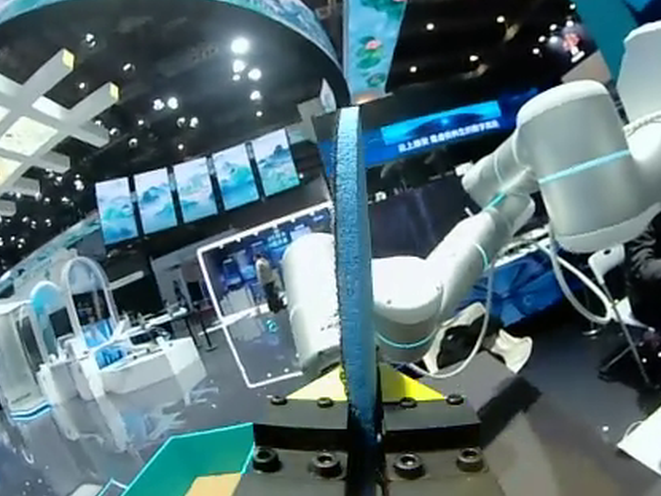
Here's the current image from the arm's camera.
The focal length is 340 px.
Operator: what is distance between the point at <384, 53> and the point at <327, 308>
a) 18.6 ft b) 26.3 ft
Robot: a)
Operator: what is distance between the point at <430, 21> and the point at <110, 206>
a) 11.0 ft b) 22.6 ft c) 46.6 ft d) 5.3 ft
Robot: b)
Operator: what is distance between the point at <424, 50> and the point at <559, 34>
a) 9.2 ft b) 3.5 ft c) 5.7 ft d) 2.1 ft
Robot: a)
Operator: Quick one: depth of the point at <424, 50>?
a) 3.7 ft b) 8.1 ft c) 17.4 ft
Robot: c)
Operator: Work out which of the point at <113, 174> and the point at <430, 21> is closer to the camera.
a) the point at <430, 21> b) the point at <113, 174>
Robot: a)
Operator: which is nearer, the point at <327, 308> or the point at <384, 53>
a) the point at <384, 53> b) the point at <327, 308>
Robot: b)
